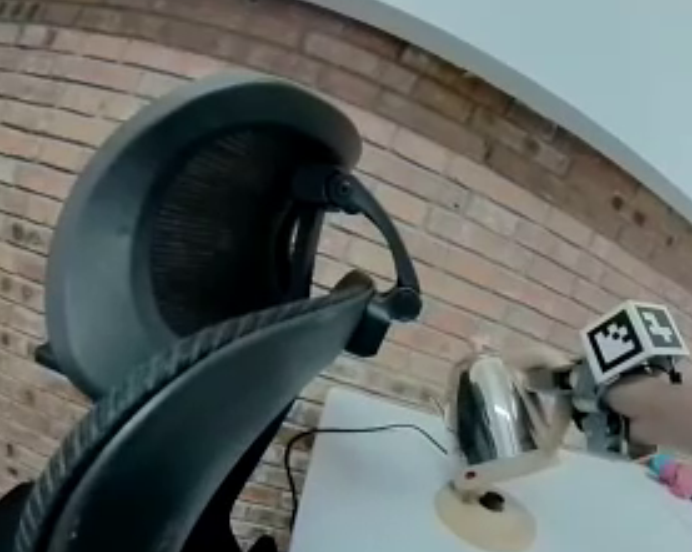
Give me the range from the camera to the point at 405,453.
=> The depth of the point at 405,453 is 0.579m.
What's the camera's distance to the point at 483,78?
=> The distance between the camera and the point at 483,78 comes out to 0.702m.
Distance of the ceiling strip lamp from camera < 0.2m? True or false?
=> I can't see the ceiling strip lamp here.
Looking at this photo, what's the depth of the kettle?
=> From the lens, the kettle is about 0.404m away.
